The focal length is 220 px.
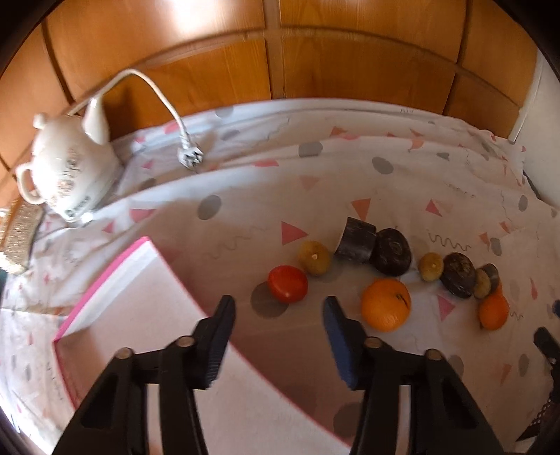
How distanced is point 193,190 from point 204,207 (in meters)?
0.028

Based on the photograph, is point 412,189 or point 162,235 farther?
point 412,189

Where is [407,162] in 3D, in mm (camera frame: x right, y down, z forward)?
(178, -112, 241)

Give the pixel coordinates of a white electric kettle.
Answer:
(70, 168)

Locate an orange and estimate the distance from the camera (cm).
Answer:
(385, 304), 13.0 cm

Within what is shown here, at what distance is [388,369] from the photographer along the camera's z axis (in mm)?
58

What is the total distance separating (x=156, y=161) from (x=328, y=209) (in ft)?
0.861

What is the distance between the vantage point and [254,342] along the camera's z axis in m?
0.146

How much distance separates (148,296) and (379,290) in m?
0.192

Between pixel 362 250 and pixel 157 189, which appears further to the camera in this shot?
pixel 157 189

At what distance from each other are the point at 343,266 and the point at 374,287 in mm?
40

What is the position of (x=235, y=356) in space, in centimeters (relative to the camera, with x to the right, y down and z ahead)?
(-3.1, 8.3, 14.0)

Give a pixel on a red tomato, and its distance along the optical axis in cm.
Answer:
(287,283), 14.9 cm

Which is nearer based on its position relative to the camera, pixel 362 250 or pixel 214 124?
pixel 362 250

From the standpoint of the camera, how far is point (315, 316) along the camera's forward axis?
6.13 inches

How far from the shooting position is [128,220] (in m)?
0.209

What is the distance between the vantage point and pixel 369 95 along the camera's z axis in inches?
11.57

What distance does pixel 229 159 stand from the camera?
25.5 cm

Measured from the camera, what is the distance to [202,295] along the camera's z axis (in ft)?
0.548

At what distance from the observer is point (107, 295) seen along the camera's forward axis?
0.160m
